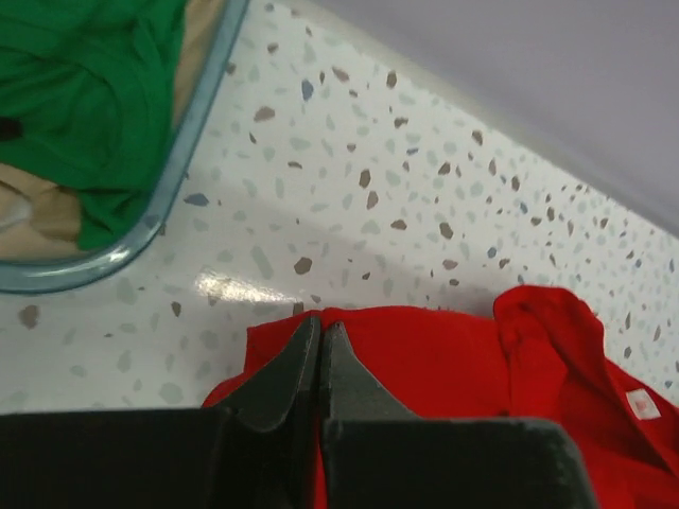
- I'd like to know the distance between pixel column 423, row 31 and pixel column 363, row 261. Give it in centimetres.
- 25.3 centimetres.
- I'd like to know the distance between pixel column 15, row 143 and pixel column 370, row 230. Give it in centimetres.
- 28.8 centimetres.
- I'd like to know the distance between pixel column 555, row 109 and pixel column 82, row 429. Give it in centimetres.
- 57.4 centimetres.
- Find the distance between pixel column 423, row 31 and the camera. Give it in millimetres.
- 434 millimetres.
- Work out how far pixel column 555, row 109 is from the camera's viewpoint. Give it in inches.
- 19.6 inches.
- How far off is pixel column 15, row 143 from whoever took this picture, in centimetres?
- 25.9 centimetres.
